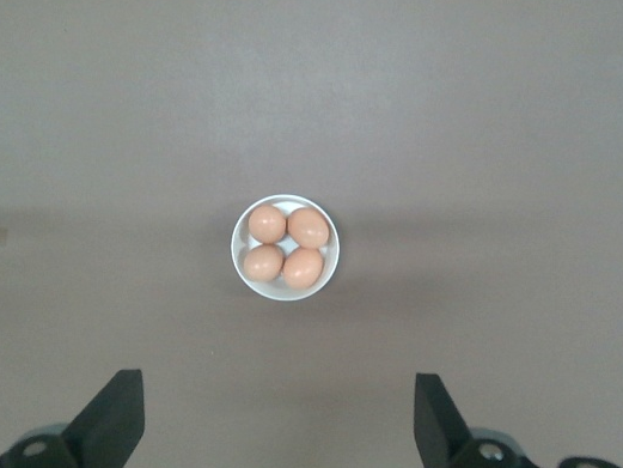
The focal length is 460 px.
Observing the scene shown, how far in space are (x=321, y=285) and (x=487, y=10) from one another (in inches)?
14.07

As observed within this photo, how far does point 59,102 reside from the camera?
535mm

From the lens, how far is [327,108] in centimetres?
52.6

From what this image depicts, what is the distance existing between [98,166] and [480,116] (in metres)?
0.451

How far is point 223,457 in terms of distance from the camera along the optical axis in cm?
61.3

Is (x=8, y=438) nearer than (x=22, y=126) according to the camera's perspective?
No

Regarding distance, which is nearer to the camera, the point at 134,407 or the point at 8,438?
the point at 134,407

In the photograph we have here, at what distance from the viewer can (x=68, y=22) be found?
0.518 m

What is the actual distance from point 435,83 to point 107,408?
489mm

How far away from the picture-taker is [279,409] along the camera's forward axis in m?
0.598

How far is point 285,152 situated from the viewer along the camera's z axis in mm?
537

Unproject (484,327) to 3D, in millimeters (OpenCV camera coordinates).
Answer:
(212, 114, 568)

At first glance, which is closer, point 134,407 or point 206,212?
point 134,407

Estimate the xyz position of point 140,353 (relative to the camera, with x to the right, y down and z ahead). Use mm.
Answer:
(-216, 151, 590)

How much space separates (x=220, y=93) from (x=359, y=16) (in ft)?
0.589

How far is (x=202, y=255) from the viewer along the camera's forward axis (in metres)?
0.564

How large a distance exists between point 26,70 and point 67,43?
0.191 ft

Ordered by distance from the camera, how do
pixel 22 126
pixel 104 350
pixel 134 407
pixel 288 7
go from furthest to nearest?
pixel 104 350, pixel 22 126, pixel 288 7, pixel 134 407

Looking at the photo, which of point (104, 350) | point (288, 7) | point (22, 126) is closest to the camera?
point (288, 7)

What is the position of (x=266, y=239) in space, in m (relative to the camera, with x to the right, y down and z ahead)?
(-0.050, 0.006, 0.512)

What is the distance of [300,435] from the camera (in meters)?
0.603

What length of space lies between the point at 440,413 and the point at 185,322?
0.499 metres

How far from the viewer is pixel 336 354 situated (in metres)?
0.581
